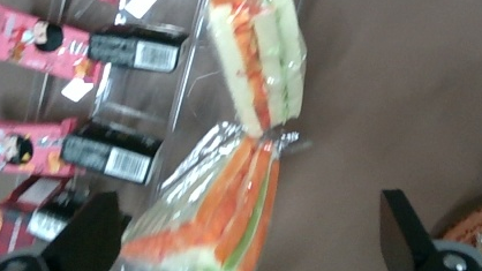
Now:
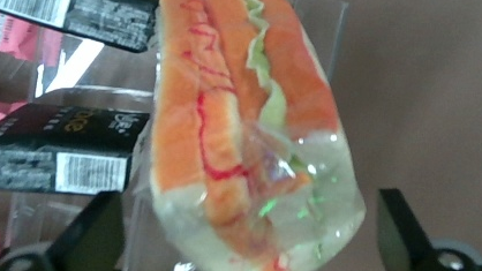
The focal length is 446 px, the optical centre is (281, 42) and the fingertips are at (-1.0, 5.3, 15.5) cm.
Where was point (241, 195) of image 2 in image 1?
[246, 16]
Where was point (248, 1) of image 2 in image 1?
out of view
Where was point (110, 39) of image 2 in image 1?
out of view
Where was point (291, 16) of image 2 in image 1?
out of view
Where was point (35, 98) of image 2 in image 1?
[114, 24]
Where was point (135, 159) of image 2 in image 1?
[181, 53]
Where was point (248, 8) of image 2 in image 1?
out of view
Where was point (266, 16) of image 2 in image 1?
out of view
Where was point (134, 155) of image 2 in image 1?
[181, 48]
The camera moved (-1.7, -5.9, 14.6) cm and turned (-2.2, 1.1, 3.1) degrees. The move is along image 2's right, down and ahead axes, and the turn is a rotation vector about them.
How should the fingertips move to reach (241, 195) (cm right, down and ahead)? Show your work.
In image 1: (246, 16)
Lens distortion: small
Corrected for the turn = (246, 16) rotated by (2.2, -1.1, -3.1) degrees = (235, 1)
Shift in y = 1 − 195 = -194 px
Pixels from centre = 1 − 42 = -41 px
Depth = (focal length × move down − pixels from centre × move ahead) ÷ shift = (446 × (-5.9) − (-41) × 14.6) ÷ (-194) = (-2631.4 − (-598.6)) ÷ (-194) = -2032.8 ÷ (-194) = 10.5 cm
Right of the camera = (x − centre x) × depth ÷ focal length = (241 − 281) × 10.5 ÷ 446 = -0.9 cm
Down from the camera = (y − centre y) × depth ÷ focal length = (195 − 42) × 10.5 ÷ 446 = 3.6 cm
Offset = (right, down, depth) − fingertips = (-0.9, 3.6, 10.5) − (-1.0, 5.3, 15.5) = (0.1, -1.7, -5.0) cm
Between the fingers? no
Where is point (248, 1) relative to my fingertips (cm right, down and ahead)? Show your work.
In image 1: out of view, so can't triangulate
Depth by eye ≈ 16.6 cm
Right of the camera = (x − centre x) × depth ÷ focal length = (248 − 281) × 16.6 ÷ 446 = -1.2 cm
Down from the camera = (y − centre y) × depth ÷ focal length = (1 − 42) × 16.6 ÷ 446 = -1.5 cm
Offset = (right, down, depth) − fingertips = (-1.2, -1.5, 16.6) − (-1.0, 5.3, 15.5) = (-0.2, -6.8, 1.1) cm
Between the fingers? no
